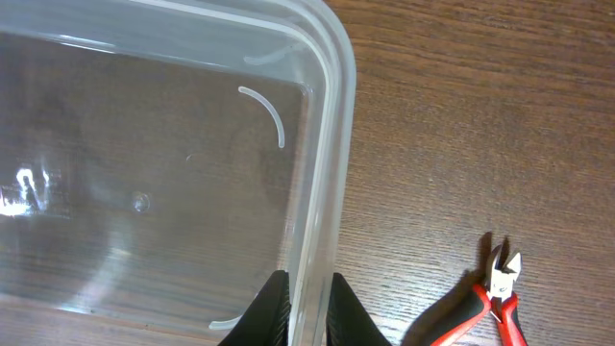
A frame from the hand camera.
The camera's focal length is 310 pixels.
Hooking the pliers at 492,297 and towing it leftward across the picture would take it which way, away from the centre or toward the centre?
toward the centre

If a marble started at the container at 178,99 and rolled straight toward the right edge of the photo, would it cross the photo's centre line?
yes

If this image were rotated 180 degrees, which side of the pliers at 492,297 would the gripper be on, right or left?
right

